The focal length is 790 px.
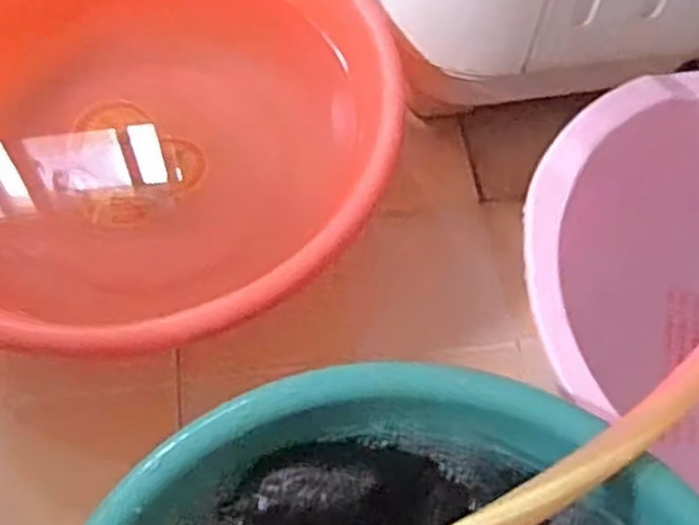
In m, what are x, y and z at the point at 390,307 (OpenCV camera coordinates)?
(0.037, 0.041, 0.734)

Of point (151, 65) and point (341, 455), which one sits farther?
point (151, 65)

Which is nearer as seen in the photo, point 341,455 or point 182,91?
point 341,455

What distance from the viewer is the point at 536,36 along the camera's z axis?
66.5cm

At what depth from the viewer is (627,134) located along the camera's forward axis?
60.9cm

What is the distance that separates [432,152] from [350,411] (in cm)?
36.9

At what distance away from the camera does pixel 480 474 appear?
0.504 meters

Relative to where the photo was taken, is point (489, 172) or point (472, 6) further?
point (489, 172)

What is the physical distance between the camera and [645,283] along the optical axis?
68.8 cm

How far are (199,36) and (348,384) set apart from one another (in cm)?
43.5

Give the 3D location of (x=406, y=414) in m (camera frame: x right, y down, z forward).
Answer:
(0.037, 0.098, 0.516)

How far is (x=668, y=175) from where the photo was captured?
65.9 centimetres

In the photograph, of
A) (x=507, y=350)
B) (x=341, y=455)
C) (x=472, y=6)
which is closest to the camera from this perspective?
(x=341, y=455)

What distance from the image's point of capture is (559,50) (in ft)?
2.241

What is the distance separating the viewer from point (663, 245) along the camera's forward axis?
688 mm

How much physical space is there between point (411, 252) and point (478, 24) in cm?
22.0

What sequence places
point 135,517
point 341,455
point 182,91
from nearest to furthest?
1. point 135,517
2. point 341,455
3. point 182,91

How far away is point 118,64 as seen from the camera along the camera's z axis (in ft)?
2.519

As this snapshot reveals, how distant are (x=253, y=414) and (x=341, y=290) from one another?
260 millimetres

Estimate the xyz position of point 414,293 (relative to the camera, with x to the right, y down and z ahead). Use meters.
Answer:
(0.061, 0.029, 0.743)

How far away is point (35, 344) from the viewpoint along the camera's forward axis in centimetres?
52.7

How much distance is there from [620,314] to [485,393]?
19.8cm

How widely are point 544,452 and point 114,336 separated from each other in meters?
0.296
